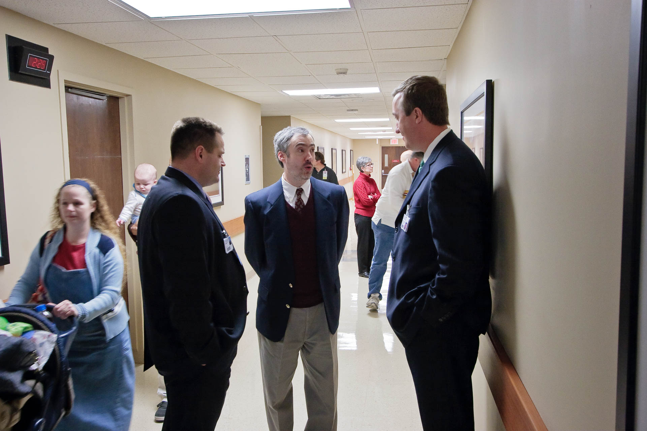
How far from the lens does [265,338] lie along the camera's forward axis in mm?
2283

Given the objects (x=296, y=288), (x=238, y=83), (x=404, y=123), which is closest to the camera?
(x=404, y=123)

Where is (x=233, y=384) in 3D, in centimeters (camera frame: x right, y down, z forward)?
(-71, 133, 352)

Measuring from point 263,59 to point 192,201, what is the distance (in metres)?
2.96

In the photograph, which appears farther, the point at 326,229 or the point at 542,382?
the point at 326,229

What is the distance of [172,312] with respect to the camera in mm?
1599

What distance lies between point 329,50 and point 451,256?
286 centimetres

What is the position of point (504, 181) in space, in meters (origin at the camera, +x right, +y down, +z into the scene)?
(0.74, -0.14, 1.82)

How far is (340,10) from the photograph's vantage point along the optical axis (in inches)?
112

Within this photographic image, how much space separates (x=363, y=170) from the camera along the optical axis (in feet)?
22.0

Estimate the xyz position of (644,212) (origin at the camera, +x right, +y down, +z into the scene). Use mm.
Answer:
(510, -4, 708)

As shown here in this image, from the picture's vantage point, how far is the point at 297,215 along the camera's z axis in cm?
226

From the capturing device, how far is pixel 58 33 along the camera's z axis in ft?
10.3

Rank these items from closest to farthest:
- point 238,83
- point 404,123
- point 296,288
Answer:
point 404,123, point 296,288, point 238,83

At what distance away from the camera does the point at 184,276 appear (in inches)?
62.2

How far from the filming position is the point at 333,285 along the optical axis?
7.44ft

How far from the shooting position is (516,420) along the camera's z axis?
154cm

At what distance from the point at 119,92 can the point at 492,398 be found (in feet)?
11.8

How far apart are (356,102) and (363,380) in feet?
16.8

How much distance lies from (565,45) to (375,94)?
5805mm

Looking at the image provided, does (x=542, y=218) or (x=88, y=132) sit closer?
(x=542, y=218)

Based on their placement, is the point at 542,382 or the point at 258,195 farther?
the point at 258,195

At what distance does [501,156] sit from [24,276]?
2340mm
